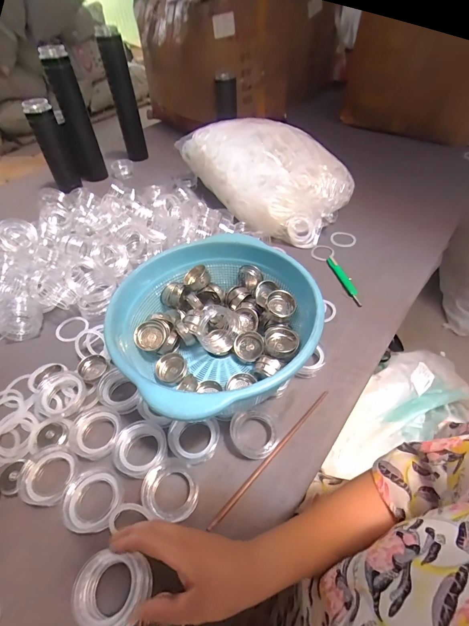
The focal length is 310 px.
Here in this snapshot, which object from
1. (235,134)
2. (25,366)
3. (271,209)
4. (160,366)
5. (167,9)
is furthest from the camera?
(167,9)

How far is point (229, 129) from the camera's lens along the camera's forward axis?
81.6cm

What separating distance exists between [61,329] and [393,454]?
573 millimetres

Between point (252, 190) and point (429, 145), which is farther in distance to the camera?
point (429, 145)

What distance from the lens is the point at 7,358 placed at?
56.0 cm

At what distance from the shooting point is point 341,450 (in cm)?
78.8

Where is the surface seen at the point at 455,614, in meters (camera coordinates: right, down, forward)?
(0.119, 0.162, 0.169)

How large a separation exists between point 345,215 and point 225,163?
0.373 meters

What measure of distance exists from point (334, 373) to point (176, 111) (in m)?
1.130

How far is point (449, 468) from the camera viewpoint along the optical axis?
0.275 metres

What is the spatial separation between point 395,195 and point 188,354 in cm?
83.6

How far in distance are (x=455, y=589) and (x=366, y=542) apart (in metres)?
0.117

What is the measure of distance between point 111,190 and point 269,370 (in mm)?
665

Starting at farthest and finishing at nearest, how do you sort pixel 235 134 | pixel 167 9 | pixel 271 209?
pixel 167 9 → pixel 235 134 → pixel 271 209

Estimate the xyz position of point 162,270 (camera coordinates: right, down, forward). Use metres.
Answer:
(-0.117, -0.068, 0.509)

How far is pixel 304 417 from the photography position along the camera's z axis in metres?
0.463

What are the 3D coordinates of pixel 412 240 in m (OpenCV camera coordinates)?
(0.580, -0.234, 1.024)

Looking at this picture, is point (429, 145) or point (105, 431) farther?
point (429, 145)

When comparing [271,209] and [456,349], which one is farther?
[456,349]

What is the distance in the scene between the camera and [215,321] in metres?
0.498

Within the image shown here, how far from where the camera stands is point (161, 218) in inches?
28.07

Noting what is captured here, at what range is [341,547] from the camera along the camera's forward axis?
0.286 meters

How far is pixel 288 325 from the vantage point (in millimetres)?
483
